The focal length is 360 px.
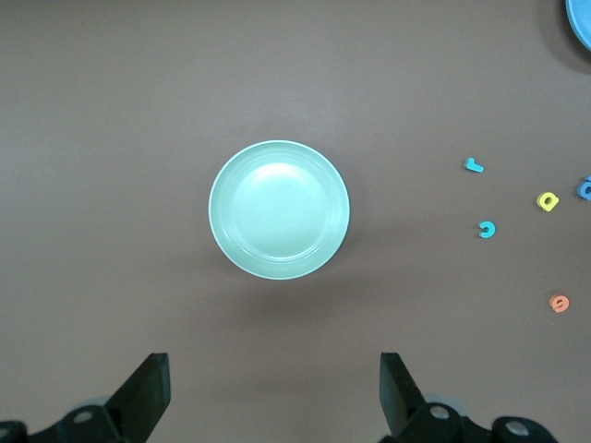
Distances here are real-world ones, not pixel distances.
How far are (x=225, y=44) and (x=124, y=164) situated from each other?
8.75 inches

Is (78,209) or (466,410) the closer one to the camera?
(78,209)

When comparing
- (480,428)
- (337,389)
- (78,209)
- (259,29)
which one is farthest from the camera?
(337,389)

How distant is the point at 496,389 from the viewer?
572 millimetres

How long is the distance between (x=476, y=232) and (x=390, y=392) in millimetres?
464

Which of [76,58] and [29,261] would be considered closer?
[76,58]

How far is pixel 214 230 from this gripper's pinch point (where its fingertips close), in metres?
0.358

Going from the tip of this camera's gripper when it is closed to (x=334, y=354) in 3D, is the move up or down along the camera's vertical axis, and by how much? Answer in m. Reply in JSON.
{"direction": "down", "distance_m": 0.141}

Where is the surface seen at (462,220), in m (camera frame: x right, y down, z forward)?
(0.244, -0.008, 0.530)

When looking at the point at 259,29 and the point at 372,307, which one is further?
the point at 372,307

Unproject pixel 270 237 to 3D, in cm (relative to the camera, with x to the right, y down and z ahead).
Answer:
(-4.1, 1.8, 52.4)

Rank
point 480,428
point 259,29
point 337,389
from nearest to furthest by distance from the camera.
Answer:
point 480,428 < point 259,29 < point 337,389

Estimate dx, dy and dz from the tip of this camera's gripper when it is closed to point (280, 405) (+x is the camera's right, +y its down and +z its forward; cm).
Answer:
(-1.9, 22.7, 40.7)

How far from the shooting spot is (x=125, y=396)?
11.7 cm

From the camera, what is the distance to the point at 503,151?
51.6 centimetres

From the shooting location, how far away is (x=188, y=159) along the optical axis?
0.512 m

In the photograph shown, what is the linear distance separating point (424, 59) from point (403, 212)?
0.216m

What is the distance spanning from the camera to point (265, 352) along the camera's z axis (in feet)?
1.830

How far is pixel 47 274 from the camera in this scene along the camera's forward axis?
21.08 inches

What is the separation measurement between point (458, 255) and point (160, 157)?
463 millimetres

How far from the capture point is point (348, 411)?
57.5cm

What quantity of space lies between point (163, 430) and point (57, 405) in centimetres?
17.3

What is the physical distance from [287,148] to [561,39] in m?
0.411

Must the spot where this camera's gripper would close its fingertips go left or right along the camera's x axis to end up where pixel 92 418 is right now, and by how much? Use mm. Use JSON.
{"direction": "left", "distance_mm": 49}

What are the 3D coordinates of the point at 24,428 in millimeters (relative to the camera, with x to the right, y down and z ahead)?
(-77, 57, 101)

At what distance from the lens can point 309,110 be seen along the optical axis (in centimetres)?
50.4

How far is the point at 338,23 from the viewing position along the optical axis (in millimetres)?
488
